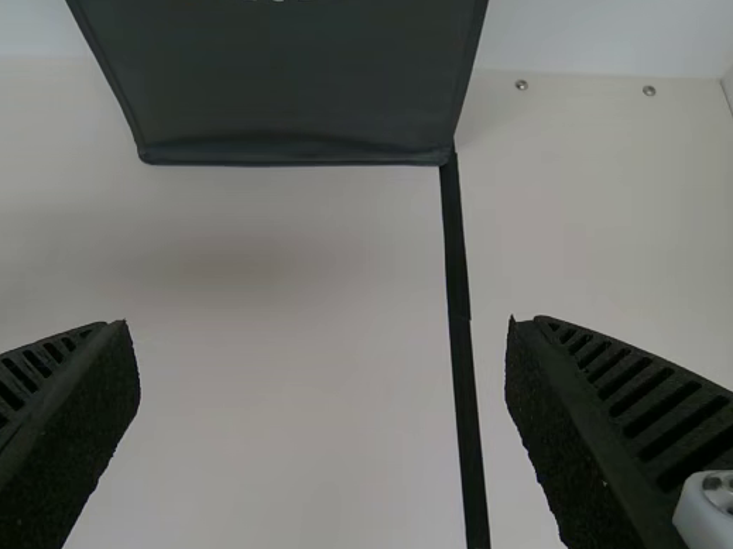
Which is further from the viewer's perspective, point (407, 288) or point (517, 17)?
point (517, 17)

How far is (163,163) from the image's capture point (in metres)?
0.526

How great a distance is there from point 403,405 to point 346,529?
3.99 inches

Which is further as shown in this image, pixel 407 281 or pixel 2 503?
pixel 407 281

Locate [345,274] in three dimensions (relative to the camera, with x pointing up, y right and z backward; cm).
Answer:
(0.0, -1.9, -48.6)

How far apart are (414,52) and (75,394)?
0.394 m

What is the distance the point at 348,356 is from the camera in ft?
1.481

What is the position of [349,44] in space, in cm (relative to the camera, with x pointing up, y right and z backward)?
(16.8, -1.3, -41.1)

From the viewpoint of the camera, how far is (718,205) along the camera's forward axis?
544 mm

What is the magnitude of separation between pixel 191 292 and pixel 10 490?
1.359 ft

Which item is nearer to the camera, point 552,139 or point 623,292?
point 623,292

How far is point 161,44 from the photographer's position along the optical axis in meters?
0.410

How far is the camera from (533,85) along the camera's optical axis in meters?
0.605

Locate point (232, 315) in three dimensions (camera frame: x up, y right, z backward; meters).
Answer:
(-0.034, -0.112, -0.463)

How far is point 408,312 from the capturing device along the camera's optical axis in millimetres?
473

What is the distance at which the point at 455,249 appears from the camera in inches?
19.87

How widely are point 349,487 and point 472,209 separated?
274 mm

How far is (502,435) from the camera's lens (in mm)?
429

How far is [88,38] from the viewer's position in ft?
1.356

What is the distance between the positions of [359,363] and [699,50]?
491 mm

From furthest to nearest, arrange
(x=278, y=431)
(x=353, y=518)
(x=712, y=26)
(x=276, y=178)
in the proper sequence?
(x=712, y=26) → (x=276, y=178) → (x=278, y=431) → (x=353, y=518)

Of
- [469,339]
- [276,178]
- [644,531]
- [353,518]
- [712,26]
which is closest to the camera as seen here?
[644,531]

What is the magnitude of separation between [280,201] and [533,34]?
1.023 feet
